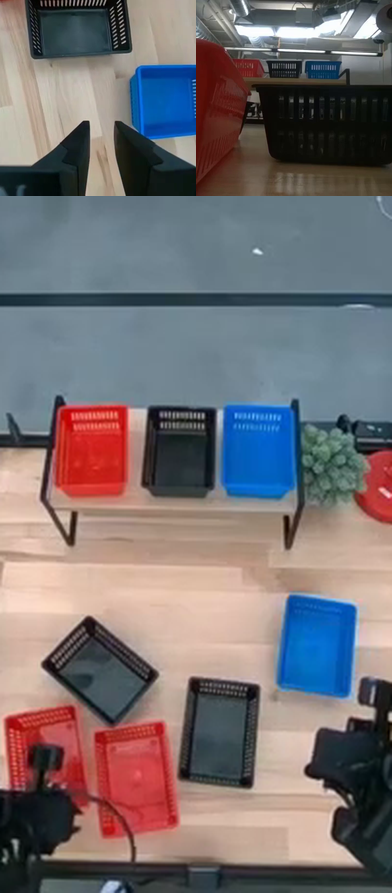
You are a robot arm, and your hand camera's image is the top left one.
[request] Should you shift left or right to be lined up with the black basket seen at [75, 27]?
[reply] left
[request] distance gripper fingertips→the blue basket seen at [178, 100]? [centimeters]
[reply] 30cm
[request] Tell me how far into the scene the black basket seen at [75, 27] sits, measured from the camera. [centimeters]
[reply] 32cm
